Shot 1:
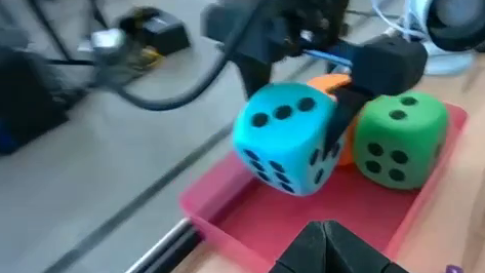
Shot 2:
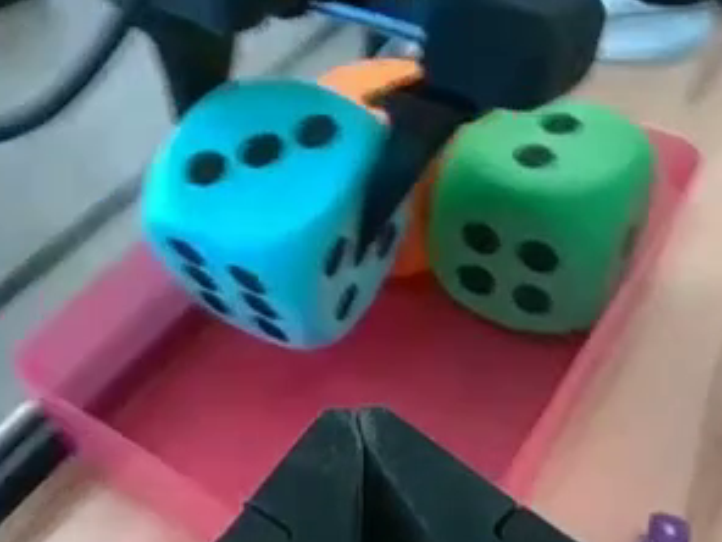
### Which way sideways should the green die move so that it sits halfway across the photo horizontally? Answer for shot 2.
Left

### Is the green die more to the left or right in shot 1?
Right

